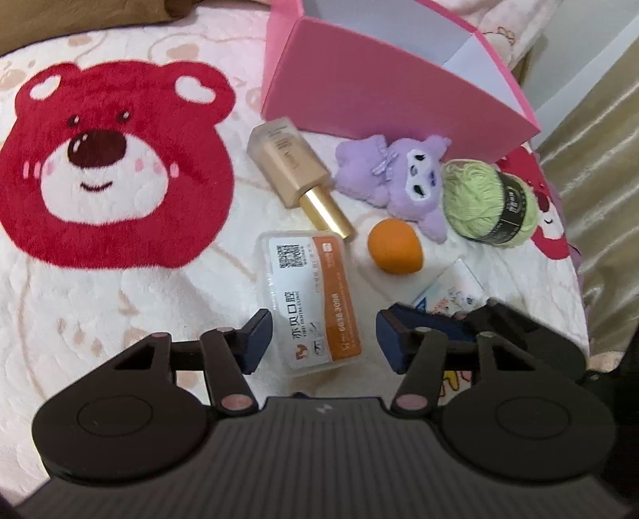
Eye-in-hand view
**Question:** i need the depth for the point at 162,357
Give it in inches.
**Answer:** 2.8 in.

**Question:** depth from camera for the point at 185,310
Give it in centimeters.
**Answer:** 16.4 cm.

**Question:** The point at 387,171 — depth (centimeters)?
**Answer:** 23.9 cm.

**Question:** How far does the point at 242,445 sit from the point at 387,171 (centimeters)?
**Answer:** 22.8 cm.

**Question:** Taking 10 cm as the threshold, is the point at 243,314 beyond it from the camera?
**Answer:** Yes.

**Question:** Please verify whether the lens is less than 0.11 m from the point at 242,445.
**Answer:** Yes.

